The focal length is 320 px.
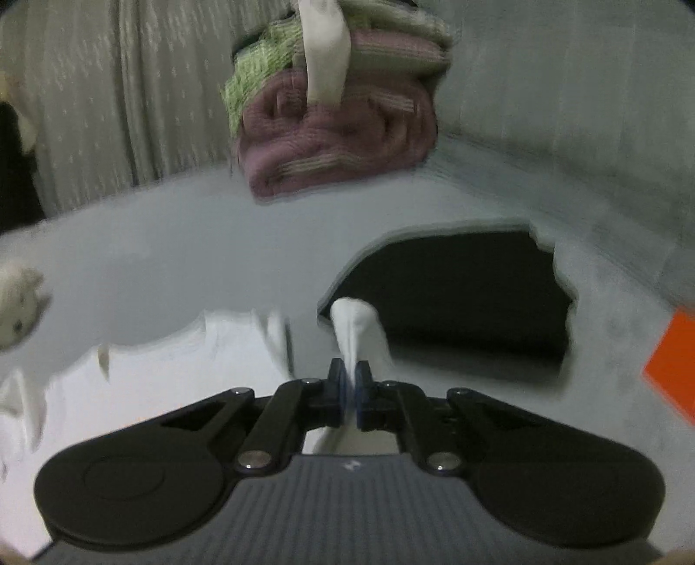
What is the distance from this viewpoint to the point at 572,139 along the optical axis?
0.41m

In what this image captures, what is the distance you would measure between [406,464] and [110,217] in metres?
1.07

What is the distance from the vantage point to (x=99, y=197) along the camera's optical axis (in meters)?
1.64

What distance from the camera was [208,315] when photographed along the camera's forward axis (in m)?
0.31

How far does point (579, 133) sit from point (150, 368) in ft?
2.24

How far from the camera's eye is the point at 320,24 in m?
0.55

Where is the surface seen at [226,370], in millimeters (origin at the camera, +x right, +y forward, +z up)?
(-109, 260, -72)

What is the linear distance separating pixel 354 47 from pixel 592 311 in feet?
2.28

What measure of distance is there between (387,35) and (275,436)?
0.87 metres

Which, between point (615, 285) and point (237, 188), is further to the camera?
point (237, 188)

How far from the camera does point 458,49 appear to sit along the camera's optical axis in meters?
0.65

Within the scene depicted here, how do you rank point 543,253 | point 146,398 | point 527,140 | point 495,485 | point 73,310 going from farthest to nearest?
point 527,140 → point 73,310 → point 543,253 → point 146,398 → point 495,485

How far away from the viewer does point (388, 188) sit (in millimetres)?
693

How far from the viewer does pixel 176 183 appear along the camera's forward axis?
1021 mm

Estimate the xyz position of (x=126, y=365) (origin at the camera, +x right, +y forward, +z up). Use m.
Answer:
(-0.231, 0.266, -0.079)

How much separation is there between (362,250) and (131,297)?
0.34 m

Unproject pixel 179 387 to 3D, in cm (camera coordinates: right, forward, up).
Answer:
(-15.1, 24.6, -8.7)

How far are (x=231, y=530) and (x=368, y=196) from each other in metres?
0.66

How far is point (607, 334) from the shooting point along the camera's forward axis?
10.20 inches

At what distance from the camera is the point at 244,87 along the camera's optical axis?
67.8 centimetres

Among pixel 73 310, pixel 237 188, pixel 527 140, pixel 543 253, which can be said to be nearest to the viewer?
pixel 543 253

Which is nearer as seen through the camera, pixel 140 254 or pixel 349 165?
pixel 140 254

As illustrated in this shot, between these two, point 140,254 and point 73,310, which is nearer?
point 73,310
